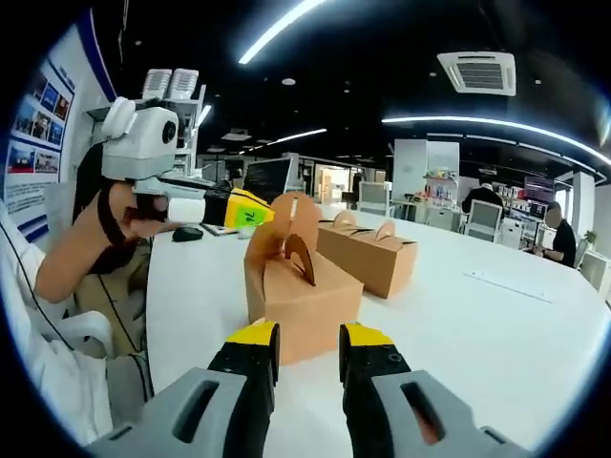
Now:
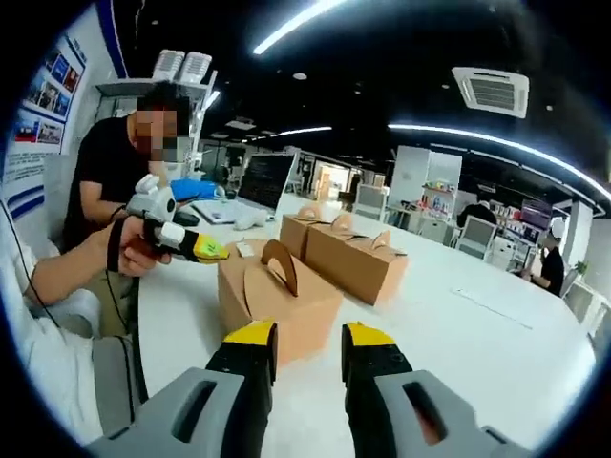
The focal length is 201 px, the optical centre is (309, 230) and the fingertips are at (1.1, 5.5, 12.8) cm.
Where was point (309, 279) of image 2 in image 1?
[326, 268]
